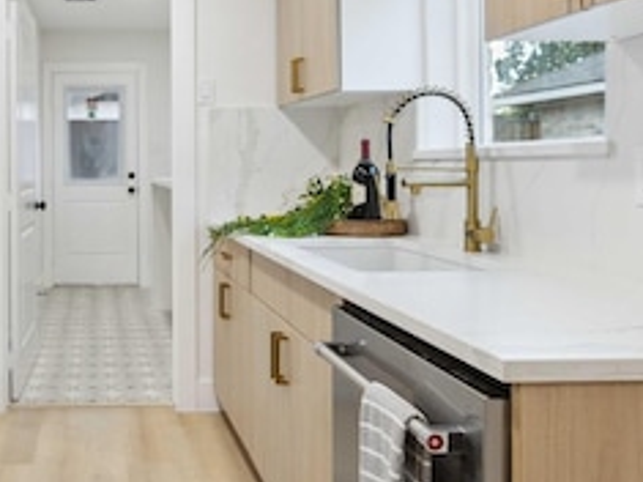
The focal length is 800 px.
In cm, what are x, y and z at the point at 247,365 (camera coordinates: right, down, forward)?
(-28, 44, 291)

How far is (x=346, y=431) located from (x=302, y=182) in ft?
6.96

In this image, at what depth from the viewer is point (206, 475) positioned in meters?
2.94

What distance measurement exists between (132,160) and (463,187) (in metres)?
4.91

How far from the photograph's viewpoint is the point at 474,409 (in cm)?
116

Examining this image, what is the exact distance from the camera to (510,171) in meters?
2.35

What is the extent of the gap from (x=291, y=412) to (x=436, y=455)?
1052 mm

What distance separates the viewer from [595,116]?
220cm

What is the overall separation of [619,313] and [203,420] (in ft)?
7.79

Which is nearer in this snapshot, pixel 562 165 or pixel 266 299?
pixel 562 165

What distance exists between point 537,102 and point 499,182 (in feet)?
0.84

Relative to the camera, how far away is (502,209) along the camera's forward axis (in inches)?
94.6

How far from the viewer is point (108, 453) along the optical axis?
306 cm

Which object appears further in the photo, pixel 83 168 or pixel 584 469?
pixel 83 168

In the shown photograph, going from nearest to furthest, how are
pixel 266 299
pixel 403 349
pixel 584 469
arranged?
pixel 584 469
pixel 403 349
pixel 266 299

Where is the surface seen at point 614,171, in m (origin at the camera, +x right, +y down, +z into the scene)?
(0.60, -0.16, 1.94)

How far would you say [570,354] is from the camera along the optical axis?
1.14 meters

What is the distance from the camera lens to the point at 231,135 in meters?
3.62

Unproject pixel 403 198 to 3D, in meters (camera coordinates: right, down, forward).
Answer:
(0.27, -0.16, 3.12)

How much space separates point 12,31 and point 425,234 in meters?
2.02

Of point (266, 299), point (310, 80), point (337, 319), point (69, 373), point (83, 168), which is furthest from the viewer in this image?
point (83, 168)

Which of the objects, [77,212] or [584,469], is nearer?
[584,469]

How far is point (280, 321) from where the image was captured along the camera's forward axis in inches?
94.7
